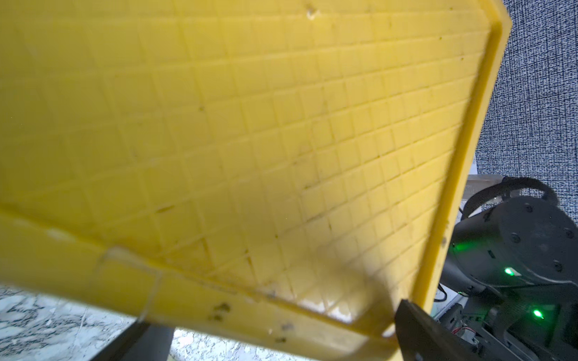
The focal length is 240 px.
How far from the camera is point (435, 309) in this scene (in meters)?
0.47

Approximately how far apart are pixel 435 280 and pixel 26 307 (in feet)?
1.03

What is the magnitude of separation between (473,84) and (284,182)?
118mm

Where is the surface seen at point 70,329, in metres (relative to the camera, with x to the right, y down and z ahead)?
(-0.204, 0.130, 0.211)

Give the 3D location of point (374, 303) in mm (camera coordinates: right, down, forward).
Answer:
(33, 45, 93)

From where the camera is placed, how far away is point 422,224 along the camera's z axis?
10.7cm

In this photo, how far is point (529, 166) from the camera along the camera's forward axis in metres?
0.55

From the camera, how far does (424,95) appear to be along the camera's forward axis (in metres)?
0.10

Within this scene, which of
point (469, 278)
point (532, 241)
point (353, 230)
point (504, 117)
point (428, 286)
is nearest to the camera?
point (353, 230)

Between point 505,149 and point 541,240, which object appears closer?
point 541,240

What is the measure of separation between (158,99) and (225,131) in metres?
0.02

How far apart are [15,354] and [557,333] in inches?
17.19

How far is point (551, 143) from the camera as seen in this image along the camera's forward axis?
508mm

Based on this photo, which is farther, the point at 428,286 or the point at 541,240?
the point at 541,240

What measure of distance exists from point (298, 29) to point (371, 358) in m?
0.11

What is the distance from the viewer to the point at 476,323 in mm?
210

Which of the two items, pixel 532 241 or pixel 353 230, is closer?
pixel 353 230

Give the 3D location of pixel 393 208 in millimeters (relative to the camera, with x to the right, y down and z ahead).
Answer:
(42, 11, 97)

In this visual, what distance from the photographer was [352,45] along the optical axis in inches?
3.12

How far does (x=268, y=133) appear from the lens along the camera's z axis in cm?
6.5

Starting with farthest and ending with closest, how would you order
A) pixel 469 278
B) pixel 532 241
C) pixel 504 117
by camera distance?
1. pixel 504 117
2. pixel 469 278
3. pixel 532 241

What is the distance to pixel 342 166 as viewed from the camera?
8.1cm

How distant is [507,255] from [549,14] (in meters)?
0.58
